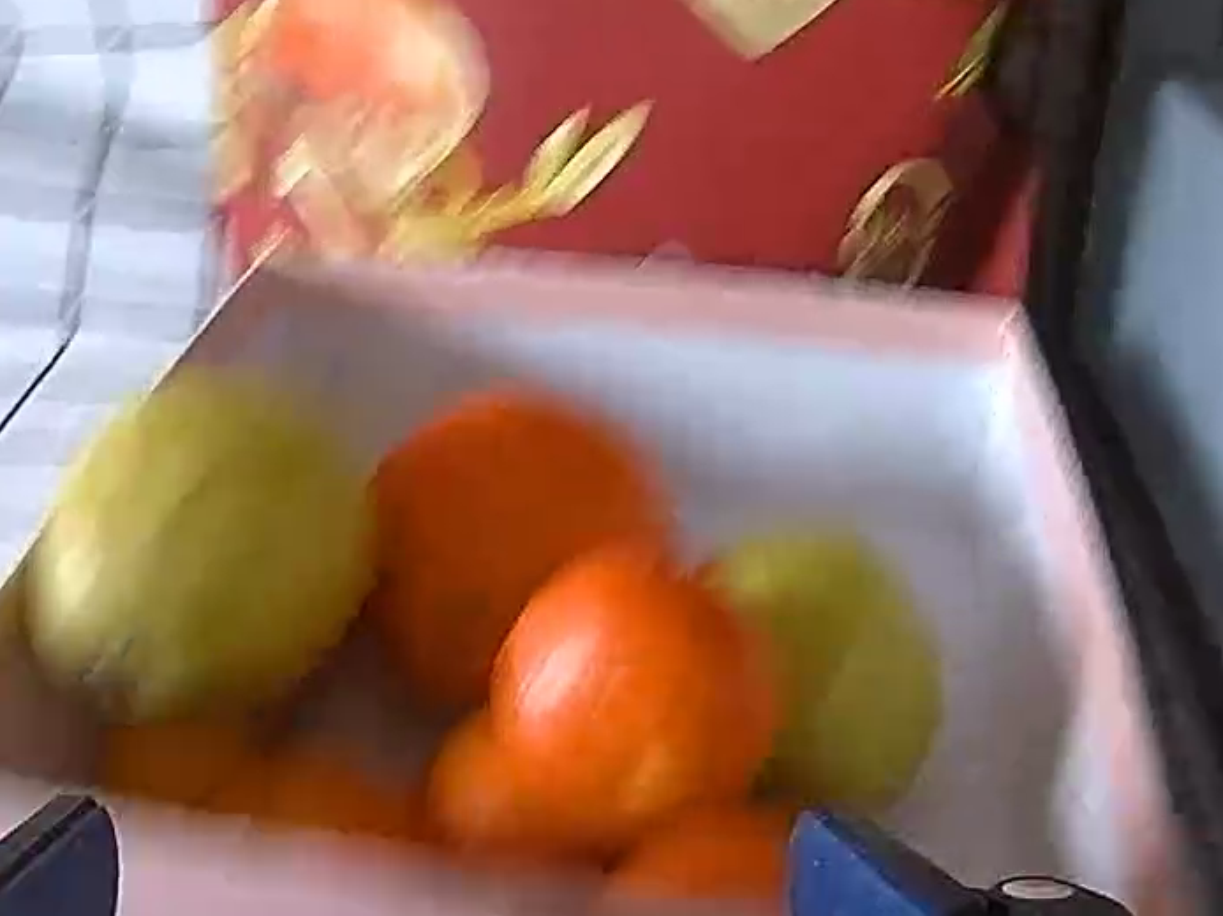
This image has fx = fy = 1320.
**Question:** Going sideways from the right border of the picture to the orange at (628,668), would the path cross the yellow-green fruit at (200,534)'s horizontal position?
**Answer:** No

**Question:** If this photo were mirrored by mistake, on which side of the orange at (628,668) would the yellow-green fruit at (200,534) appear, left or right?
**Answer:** Right

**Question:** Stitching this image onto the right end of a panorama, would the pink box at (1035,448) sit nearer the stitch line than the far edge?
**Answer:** No

